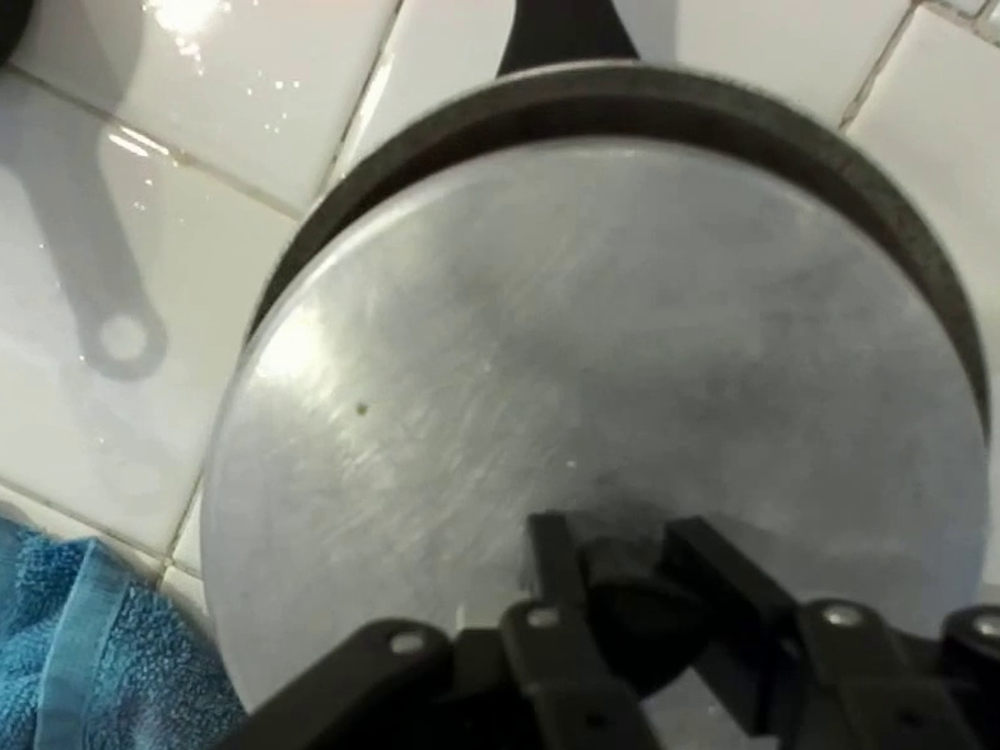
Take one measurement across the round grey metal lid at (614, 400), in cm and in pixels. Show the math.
Actual size ≈ 13.0 cm
Edge pixels: (213, 444), (958, 363)
Size in pixels = √((958 − 213)² + (444 − 363)²) = 749 px
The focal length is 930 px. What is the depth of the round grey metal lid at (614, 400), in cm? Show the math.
Distance = focal length × actual size / size in pixels = 930 × 13.0 / 749 = 16.1 cm
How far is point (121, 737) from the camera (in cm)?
27.1
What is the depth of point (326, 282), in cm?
16.0
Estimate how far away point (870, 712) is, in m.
0.10
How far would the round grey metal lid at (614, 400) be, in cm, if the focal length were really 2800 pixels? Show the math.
Distance = focal length × actual size / size in pixels = 2800 × 13.0 / 749 = 48.6 cm
